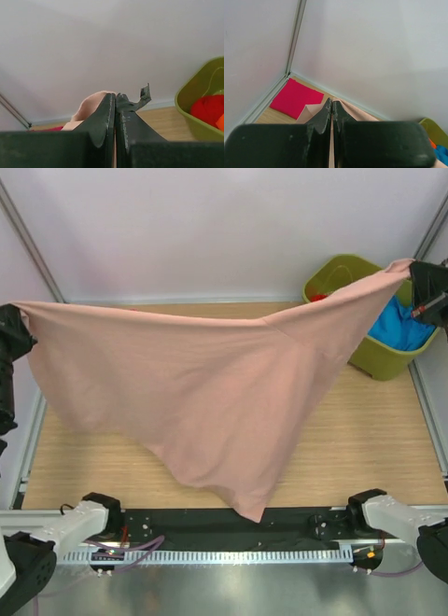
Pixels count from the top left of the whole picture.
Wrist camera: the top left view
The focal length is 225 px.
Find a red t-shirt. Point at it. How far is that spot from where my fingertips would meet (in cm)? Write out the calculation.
Where the fingertips would meet: at (115, 98), depth ≈ 14.9 cm
Red t-shirt: at (212, 107), depth ≈ 71.2 cm
Ahead = object depth - fingertip depth = 71.2 - 14.9 = 56.3 cm
Right of the fingertips ≈ 29.8 cm
Down from the fingertips ≈ 9.9 cm
Distance = sqrt(ahead^2 + right^2 + down^2) = sqrt(56.3^2 + 29.8^2 + 9.9^2) = 64.5 cm
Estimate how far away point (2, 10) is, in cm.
74.9
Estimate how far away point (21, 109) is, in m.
1.11
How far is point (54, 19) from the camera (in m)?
0.74
